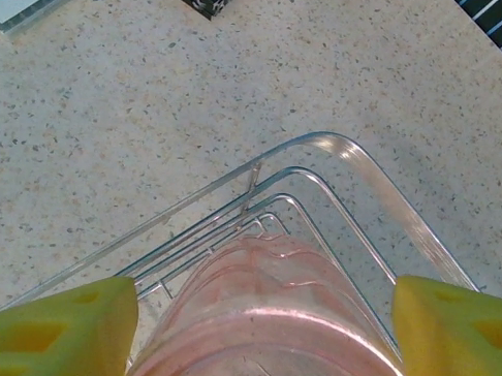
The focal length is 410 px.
To line up with the dish rack near (315,188), the gripper must shift right.
The z-distance from the camera to the dish rack near (315,188) is 27 centimetres.
